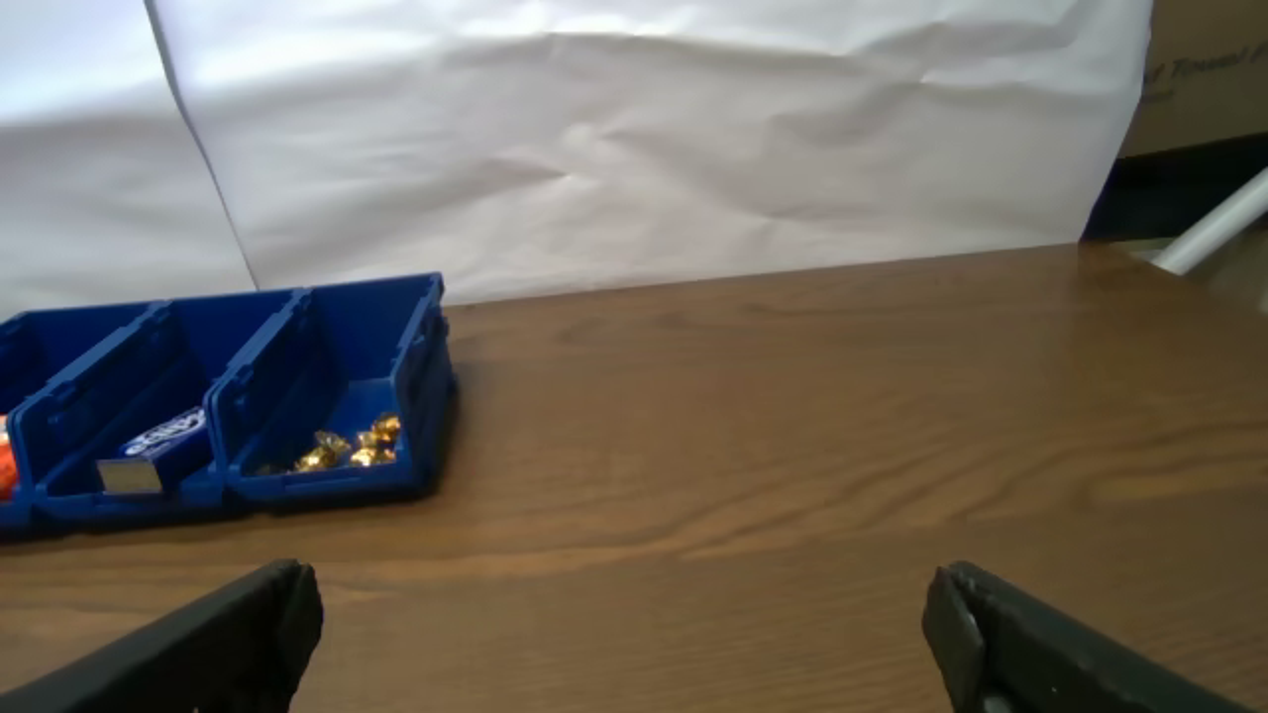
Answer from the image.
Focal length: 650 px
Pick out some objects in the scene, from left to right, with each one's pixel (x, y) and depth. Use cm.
- blue plastic bin: [34, 345]; 45.3 cm
- white paper sheet: [107, 193]; 53.7 cm
- blue box: [159, 458]; 33.5 cm
- blue plastic bin: [165, 363]; 44.2 cm
- gold wrapped candy: [319, 458]; 39.9 cm
- blue plastic bin: [337, 357]; 48.1 cm
- gold wrapped candy: [365, 456]; 39.3 cm
- gold wrapped candy: [387, 428]; 41.9 cm
- white paper sheet: [500, 147]; 54.7 cm
- brown cardboard box: [1205, 78]; 64.9 cm
- white tube: [1247, 204]; 70.7 cm

